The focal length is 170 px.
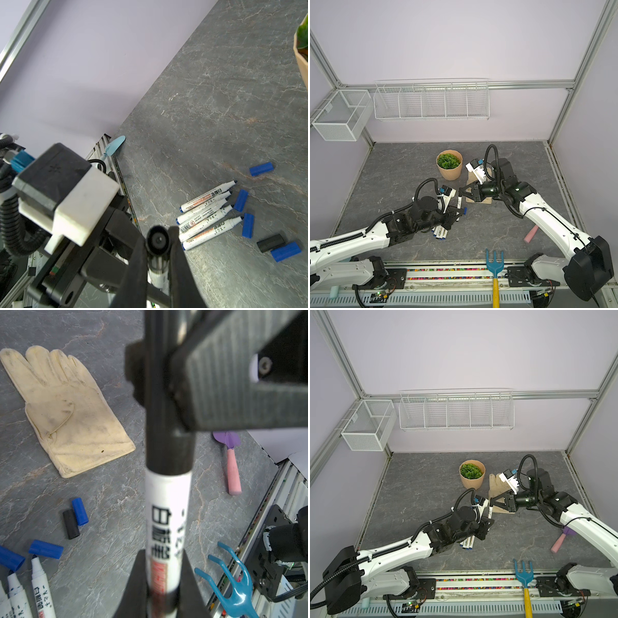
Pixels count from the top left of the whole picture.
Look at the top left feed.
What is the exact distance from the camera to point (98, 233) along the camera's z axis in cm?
14.9

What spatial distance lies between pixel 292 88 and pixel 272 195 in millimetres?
193

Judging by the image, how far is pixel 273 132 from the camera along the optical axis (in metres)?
0.307

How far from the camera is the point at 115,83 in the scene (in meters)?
0.641

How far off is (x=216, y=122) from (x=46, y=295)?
0.384 metres

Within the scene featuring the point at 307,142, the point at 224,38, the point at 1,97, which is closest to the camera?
the point at 307,142

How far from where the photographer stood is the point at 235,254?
0.915ft

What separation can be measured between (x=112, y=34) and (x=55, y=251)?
1.991ft

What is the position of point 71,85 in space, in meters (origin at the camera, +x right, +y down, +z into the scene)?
(-0.289, -0.224, 0.603)

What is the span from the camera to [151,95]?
630 millimetres

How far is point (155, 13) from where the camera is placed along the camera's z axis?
0.559 metres

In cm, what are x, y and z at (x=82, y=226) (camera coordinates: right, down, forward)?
(-3.5, 3.3, 8.6)

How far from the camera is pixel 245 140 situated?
0.336 m

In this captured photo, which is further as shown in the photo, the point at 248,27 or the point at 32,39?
the point at 32,39

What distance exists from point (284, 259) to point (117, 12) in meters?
0.686

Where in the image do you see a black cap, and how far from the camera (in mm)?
(271, 243), 246 mm

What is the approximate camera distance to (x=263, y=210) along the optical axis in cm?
27.6

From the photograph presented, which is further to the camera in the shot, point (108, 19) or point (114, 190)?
point (108, 19)
